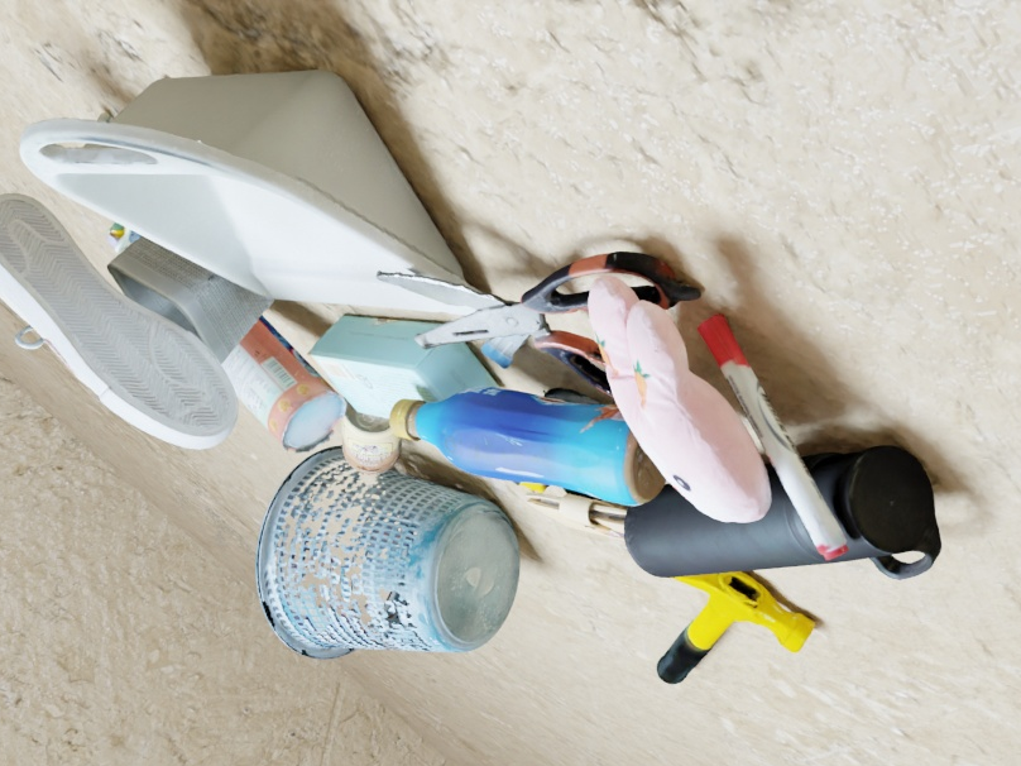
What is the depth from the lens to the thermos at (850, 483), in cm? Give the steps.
Edges: (626, 511), (935, 511)
Real size parallel to the image plane ~ 19.4 cm
Size in pixels = 935 - 626 = 309 px
Focal length ~ 1160 px
Depth = focal length * real size / size in pixels = 1160 * 19.4 / 309 = 72.8 cm
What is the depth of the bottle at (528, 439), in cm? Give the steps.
Edges: (393, 427), (663, 481)
Real size parallel to the image plane ~ 19.2 cm
Size in pixels = sqrt((663 - 393)**2 + (481 - 427)**2) = 275 px
Depth = focal length * real size / size in pixels = 1160 * 19.2 / 275 = 81.0 cm
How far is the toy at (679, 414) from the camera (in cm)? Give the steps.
Edges: (590, 284), (755, 521)
Real size parallel to the image plane ~ 16.0 cm
Size in pixels = sqrt((755 - 590)**2 + (521 - 284)**2) = 289 px
Depth = focal length * real size / size in pixels = 1160 * 16.0 / 289 = 64.2 cm
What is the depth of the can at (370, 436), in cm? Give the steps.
Edges: (348, 407), (391, 468)
Real size parallel to the image plane ~ 7.1 cm
Size in pixels = sqrt((391 - 348)**2 + (468 - 407)**2) = 75 px
Depth = focal length * real size / size in pixels = 1160 * 7.1 / 75 = 109.8 cm
